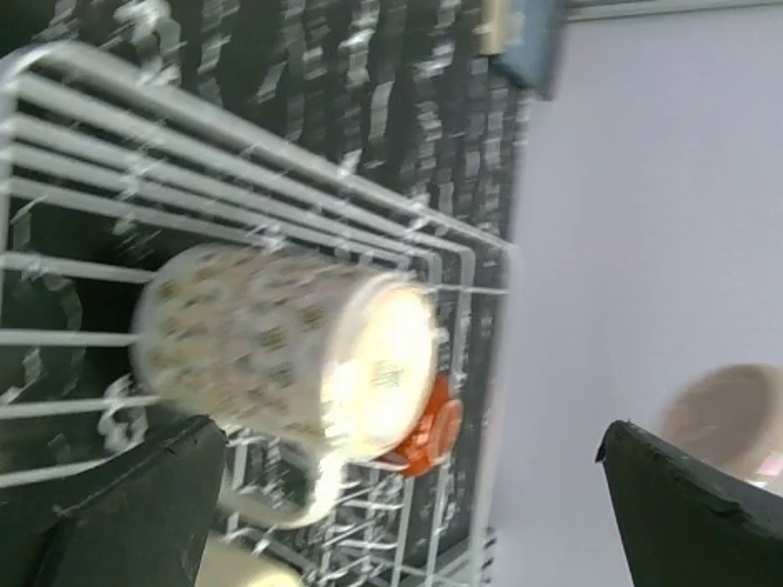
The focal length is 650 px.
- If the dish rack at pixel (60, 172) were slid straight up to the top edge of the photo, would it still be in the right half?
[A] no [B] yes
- [A] no
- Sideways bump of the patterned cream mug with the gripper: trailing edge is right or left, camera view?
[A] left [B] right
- [B] right
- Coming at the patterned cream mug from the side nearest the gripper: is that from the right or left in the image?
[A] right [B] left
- [A] right
